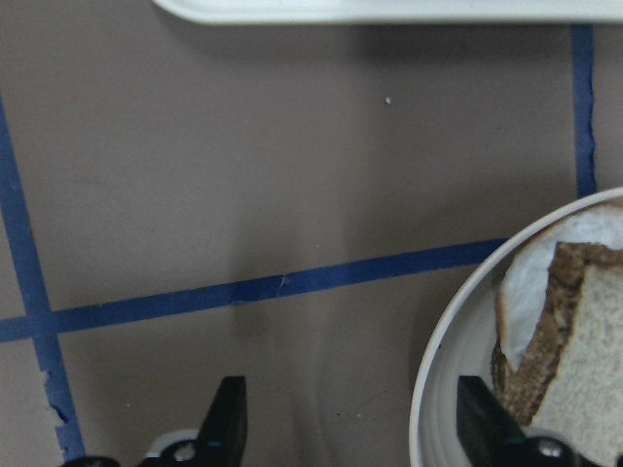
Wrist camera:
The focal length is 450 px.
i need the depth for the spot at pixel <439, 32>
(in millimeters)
Its depth is about 181 millimeters.
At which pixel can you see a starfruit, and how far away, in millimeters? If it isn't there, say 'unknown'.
unknown
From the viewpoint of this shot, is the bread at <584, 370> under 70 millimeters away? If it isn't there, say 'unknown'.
no
